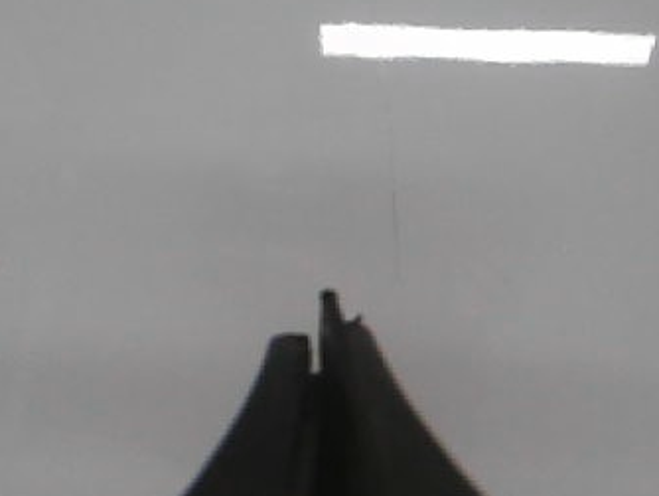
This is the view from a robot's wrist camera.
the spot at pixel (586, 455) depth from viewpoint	0.319 m
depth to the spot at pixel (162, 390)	0.328 m
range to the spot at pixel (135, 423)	0.331 m
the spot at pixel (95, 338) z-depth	0.327 m
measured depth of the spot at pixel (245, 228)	0.317 m
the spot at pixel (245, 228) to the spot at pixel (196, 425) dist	0.068 m
